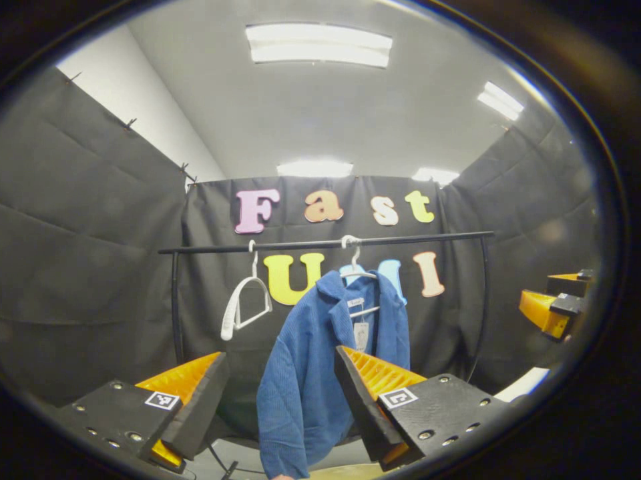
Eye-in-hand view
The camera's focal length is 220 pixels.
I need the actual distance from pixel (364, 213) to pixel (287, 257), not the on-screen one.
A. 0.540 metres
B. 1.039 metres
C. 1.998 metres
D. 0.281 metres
A.
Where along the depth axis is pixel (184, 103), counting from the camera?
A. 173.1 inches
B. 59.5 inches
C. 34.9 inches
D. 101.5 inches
B.
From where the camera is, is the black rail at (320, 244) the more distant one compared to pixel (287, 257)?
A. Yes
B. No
B.
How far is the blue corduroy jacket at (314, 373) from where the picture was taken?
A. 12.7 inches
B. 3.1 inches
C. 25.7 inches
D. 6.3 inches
A.
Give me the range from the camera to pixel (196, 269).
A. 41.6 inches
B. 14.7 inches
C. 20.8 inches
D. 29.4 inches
A.
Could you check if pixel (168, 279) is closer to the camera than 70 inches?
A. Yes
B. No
A.
